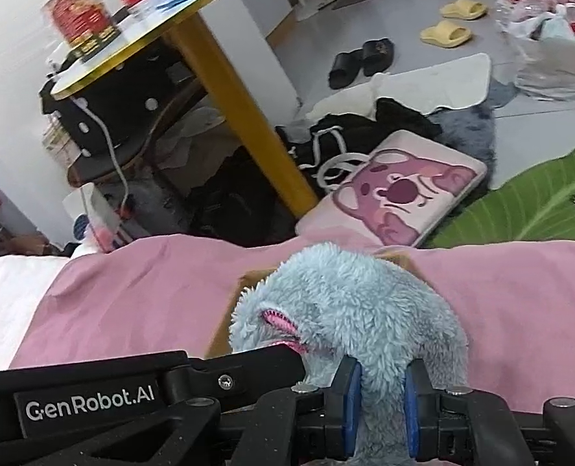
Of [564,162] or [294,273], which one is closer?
[294,273]

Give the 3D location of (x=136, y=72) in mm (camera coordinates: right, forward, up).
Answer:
(-441, 1280, 448)

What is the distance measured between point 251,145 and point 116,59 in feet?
1.469

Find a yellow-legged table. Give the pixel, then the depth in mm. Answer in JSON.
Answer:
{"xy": [227, 90], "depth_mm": 967}

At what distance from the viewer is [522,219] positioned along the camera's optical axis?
3.027 ft

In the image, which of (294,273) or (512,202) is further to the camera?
(512,202)

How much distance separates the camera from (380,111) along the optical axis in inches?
51.15

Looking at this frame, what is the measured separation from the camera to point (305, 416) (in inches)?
3.75

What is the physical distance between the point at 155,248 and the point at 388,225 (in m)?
0.525

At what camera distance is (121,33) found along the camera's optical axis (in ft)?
2.723

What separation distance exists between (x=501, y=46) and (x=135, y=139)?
118.0 cm

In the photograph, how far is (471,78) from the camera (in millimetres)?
1363

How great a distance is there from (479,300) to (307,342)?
0.250m

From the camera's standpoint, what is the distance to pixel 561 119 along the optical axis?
106.6cm

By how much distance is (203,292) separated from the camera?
0.539m

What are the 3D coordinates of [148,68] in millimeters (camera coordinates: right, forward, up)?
(-416, 1313, 471)

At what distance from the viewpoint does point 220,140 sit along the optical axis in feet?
5.181

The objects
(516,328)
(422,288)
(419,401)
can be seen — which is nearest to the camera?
(419,401)

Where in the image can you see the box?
(247, 281)
